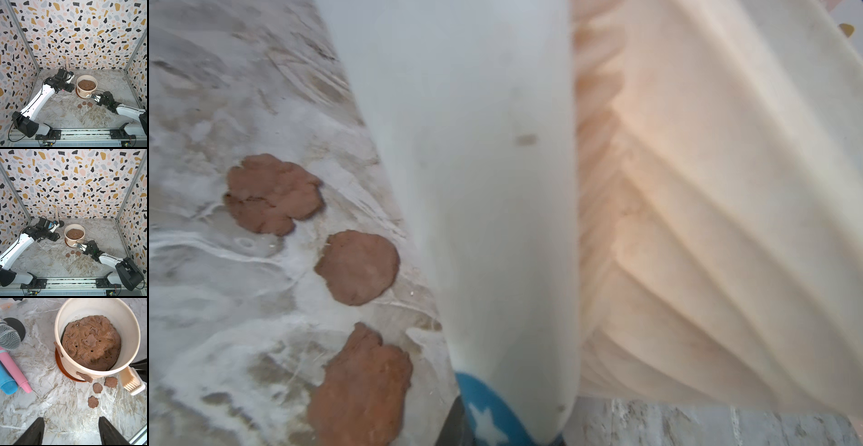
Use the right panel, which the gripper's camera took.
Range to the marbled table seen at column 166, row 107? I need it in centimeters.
approx. 15.9 cm
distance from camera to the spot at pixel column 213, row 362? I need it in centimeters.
approx. 12.9 cm
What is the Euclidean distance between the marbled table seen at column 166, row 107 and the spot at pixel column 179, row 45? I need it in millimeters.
approx. 41 mm
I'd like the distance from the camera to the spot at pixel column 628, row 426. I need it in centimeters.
approx. 21.4 cm
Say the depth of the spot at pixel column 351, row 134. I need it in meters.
approx. 0.203 m
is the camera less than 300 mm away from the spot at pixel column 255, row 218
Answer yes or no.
yes
